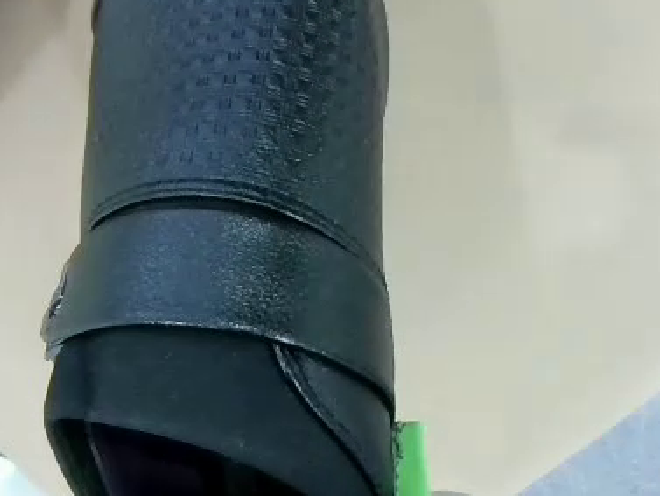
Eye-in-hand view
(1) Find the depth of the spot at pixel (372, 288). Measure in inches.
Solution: Approx. 4.5 inches
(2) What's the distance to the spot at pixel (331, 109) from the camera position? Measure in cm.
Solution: Approx. 11.7 centimetres
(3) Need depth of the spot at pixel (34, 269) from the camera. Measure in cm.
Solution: Approx. 37.5 centimetres
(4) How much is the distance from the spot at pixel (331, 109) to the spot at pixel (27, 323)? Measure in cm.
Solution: Approx. 34.8 centimetres
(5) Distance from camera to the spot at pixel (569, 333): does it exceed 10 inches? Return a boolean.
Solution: True
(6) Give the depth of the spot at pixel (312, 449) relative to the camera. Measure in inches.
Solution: Approx. 3.7 inches
